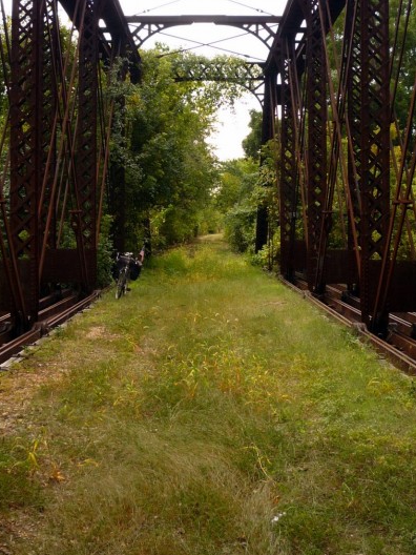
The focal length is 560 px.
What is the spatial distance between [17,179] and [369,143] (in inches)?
193

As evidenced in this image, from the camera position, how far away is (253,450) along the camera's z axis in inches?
154

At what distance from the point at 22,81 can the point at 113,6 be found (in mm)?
7115

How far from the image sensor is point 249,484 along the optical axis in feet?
11.5

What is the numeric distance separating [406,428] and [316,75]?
33.0 feet

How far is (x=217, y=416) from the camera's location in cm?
456

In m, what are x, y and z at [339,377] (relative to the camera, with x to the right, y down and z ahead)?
(1.28, 0.97, 5.60)

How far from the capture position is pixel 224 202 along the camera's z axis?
44.5 m

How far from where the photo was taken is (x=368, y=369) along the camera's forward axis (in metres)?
5.90

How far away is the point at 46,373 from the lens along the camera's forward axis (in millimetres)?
5987

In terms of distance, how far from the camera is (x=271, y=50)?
53.1ft

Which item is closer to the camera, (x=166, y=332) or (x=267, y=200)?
(x=166, y=332)

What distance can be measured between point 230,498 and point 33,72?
6.46m

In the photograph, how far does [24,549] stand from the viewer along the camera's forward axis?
9.26 ft

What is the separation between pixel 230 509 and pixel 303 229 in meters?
14.1

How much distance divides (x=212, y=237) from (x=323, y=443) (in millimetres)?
47446

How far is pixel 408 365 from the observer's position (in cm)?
595

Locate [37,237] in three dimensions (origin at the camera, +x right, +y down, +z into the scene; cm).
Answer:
(-235, -56, 768)

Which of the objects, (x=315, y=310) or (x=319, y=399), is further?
(x=315, y=310)

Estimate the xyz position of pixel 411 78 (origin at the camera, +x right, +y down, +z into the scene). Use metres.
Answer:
(9.23, -9.04, 25.17)

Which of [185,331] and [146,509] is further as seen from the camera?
[185,331]

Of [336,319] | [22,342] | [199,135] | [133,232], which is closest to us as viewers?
[22,342]

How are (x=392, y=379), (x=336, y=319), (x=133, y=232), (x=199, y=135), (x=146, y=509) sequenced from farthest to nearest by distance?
(x=199, y=135), (x=133, y=232), (x=336, y=319), (x=392, y=379), (x=146, y=509)
